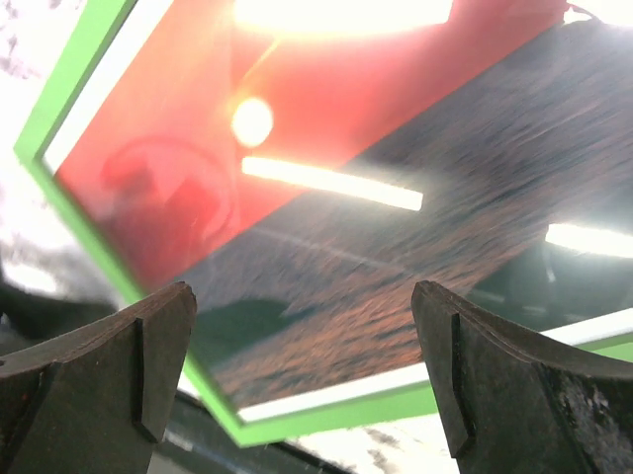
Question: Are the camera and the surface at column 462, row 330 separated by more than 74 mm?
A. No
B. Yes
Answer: B.

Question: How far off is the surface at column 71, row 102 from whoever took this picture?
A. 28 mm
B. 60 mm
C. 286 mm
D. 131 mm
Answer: C.

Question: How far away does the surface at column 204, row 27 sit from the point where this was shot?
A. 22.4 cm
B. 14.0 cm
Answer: A.

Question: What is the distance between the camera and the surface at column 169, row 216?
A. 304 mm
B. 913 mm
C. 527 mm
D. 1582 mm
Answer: A.

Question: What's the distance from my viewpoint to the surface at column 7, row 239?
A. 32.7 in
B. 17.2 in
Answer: B.

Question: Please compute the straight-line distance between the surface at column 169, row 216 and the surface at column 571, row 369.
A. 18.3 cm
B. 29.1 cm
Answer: B.

